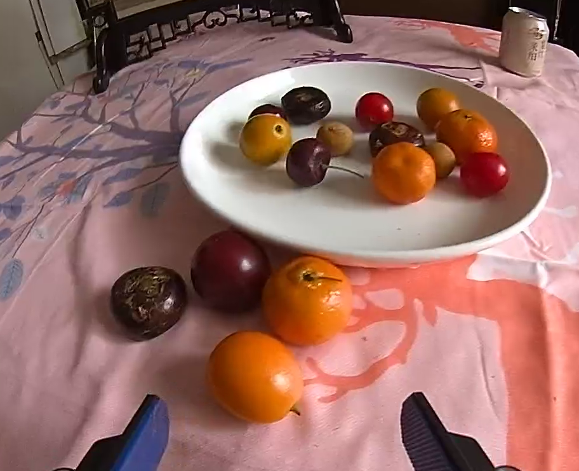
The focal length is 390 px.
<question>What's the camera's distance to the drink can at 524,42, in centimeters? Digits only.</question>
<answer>39.3</answer>
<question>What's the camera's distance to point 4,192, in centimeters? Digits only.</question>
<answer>34.1</answer>
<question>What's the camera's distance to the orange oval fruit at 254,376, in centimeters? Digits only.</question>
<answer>14.1</answer>
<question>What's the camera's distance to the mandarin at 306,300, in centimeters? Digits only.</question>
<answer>16.0</answer>
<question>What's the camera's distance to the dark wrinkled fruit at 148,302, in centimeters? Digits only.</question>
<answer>18.1</answer>
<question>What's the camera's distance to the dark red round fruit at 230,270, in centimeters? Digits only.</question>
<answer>18.0</answer>
